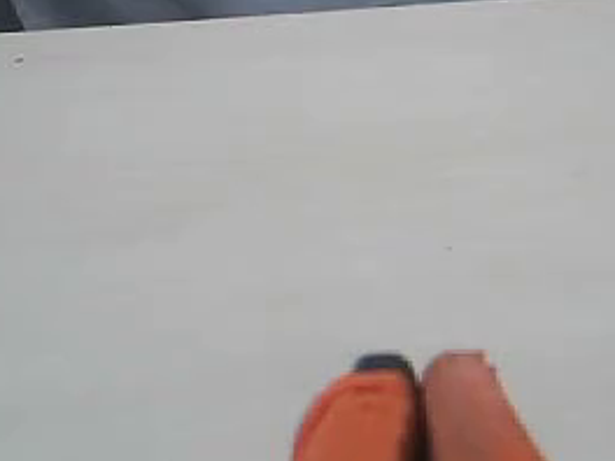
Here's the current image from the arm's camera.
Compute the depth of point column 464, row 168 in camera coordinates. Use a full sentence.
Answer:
By my estimate, point column 464, row 168 is 532 mm from the camera.
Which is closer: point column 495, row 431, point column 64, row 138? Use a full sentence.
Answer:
Point column 495, row 431 and point column 64, row 138 differ in depth, and the closer of them is point column 495, row 431.
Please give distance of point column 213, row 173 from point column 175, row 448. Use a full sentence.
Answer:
Point column 213, row 173 and point column 175, row 448 sit about 180 mm from each other.
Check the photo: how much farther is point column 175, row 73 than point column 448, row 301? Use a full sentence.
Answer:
How much farther point column 175, row 73 is than point column 448, row 301 from the camera: 197 mm.
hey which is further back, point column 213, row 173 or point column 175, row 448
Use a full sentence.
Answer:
Between point column 213, row 173 and point column 175, row 448, the object deeper in the scene is point column 213, row 173.
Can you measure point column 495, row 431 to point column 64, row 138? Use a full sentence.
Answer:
In the real scene, point column 495, row 431 and point column 64, row 138 are separated by 517 mm, point to point.
